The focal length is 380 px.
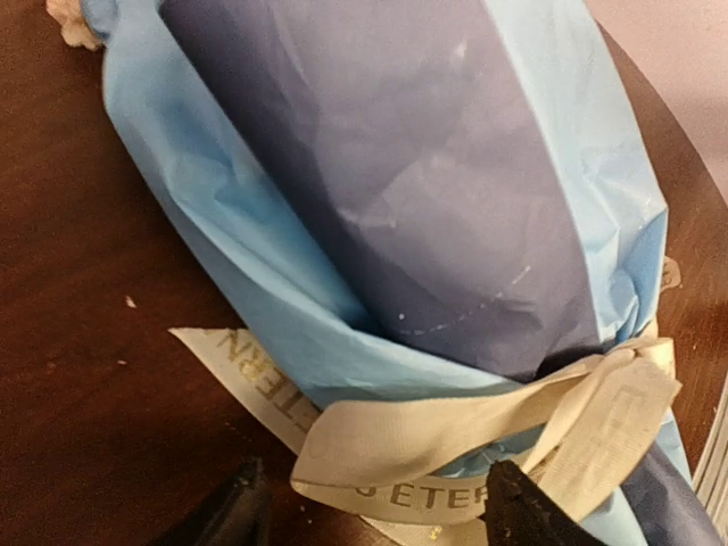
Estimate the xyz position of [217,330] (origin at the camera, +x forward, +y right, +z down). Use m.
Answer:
(0.126, -0.055, 0.016)

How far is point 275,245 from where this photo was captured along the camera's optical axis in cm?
9.7

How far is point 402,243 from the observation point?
0.085 m

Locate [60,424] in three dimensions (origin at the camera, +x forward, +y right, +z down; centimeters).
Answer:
(9.5, -10.7, 4.8)

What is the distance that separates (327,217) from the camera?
0.085m

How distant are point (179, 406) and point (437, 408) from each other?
8.4cm

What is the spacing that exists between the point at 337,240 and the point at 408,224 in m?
0.017

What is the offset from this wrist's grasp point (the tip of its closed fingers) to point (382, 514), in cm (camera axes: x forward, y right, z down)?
(1.6, 0.2, 2.1)

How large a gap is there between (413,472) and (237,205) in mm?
87

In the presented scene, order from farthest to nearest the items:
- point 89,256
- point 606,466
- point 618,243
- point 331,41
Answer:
point 618,243 > point 89,256 > point 606,466 > point 331,41

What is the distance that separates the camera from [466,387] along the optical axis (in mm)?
102

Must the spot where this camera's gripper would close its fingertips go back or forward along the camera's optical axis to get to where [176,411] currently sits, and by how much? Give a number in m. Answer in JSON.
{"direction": "forward", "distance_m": 0.020}

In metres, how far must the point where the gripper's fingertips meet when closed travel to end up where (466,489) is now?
0.036

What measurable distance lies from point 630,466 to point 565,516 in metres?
0.054

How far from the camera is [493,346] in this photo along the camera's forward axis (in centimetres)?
10.3

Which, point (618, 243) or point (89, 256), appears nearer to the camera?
point (89, 256)

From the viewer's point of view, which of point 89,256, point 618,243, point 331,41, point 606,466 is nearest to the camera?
point 331,41

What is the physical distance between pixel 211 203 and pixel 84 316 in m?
0.067

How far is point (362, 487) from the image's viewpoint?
0.099 m

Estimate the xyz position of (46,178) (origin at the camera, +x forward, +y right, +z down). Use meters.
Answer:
(0.116, -0.138, -0.045)

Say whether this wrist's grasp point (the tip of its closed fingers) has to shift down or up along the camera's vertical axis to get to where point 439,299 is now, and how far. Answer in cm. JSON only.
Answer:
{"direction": "up", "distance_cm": 4.9}

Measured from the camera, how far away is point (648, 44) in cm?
46.0

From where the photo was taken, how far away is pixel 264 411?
12.3cm

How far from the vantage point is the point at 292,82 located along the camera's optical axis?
7.0 centimetres

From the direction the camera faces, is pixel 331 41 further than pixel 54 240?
No

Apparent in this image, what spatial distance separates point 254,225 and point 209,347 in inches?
2.06

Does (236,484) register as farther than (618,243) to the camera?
No
